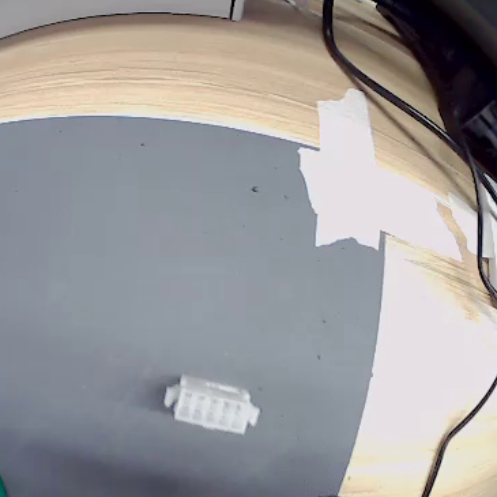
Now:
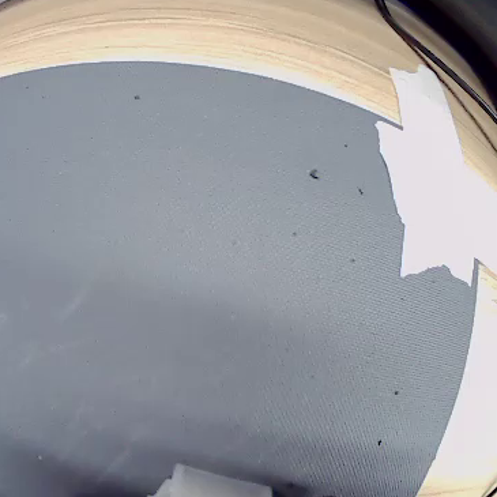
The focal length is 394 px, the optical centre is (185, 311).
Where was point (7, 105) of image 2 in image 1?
[44, 144]
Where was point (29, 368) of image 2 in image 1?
[78, 321]
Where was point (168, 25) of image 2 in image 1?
[156, 85]
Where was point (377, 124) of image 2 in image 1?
[299, 150]
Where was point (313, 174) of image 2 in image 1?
[254, 189]
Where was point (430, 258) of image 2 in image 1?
[340, 233]
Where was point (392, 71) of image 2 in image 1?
[320, 103]
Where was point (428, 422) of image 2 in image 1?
[357, 345]
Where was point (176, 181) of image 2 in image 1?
[170, 199]
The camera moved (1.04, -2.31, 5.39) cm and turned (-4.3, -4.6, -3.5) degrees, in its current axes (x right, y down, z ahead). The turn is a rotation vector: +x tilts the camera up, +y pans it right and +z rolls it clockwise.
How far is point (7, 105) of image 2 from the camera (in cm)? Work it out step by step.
In image 1: (44, 144)
Lens distortion: too large to triangulate
Depth ~ 8.9 cm
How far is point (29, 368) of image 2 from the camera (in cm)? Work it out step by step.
In image 1: (78, 321)
Lens distortion: too large to triangulate
Depth ~ 8.8 cm
